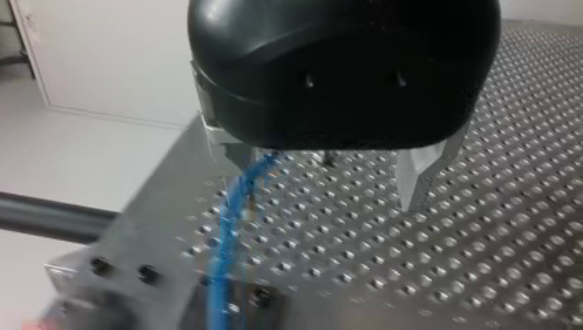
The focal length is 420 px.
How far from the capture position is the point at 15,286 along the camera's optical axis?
1.045 meters

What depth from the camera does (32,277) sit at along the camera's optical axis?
1.071m

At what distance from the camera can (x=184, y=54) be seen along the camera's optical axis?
4.566 feet

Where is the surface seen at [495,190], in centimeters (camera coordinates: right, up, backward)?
(16.7, -1.0, -35.1)

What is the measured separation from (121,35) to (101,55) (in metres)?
0.128

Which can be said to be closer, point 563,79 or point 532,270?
point 532,270

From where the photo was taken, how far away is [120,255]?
0.880 feet

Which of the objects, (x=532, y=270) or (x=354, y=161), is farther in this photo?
(x=354, y=161)

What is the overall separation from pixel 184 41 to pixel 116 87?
0.355 metres

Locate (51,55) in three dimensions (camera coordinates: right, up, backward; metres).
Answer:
(-0.876, 0.438, -1.501)

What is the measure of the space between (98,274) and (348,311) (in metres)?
0.152

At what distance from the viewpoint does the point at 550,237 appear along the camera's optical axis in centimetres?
31.1

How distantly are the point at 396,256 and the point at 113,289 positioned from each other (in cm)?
18.0

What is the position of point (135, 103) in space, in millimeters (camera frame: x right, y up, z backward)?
(-596, 275, -1554)

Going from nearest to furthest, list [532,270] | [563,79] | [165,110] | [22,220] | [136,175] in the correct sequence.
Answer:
[532,270] < [22,220] < [563,79] < [136,175] < [165,110]

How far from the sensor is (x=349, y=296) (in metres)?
0.255

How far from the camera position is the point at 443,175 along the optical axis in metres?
0.363

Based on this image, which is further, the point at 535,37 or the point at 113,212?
the point at 535,37

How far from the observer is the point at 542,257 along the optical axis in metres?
0.294

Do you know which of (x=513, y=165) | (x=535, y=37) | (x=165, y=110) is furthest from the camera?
(x=165, y=110)

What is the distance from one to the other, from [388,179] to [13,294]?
3.500ft

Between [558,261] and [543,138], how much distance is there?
0.179 meters

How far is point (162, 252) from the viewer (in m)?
0.272
